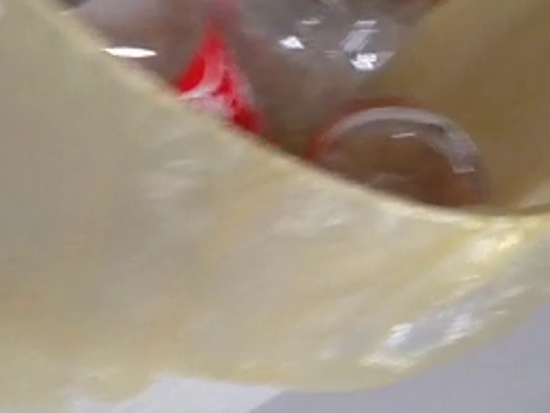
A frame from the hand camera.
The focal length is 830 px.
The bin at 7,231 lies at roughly 18 centimeters from the camera.
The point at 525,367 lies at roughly 64 centimeters from the camera.
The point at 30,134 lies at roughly 16 centimeters from the camera.
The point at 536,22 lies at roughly 33 centimeters from the camera.
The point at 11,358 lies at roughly 20 centimeters from the camera.
